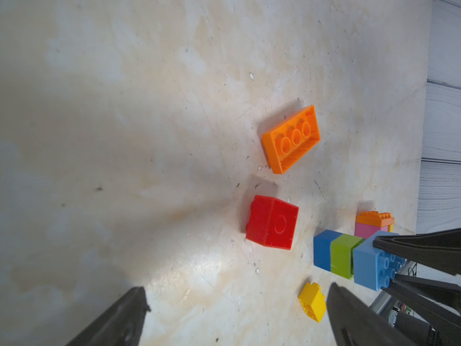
fingertips → the orange brick near column 376, row 219 (centimeters):
25.8
the blue brick near column 328, row 236 side relative to gripper (left/right):
right
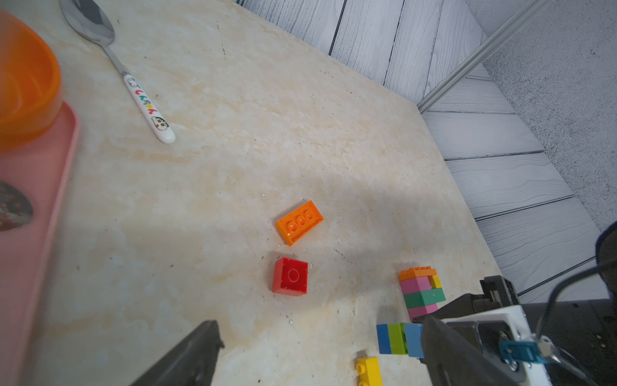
fingertips → the orange brick near column 294, row 225 (centimeters):
17.5
the small red lego brick near column 290, row 283 side relative to gripper (left/right):
left
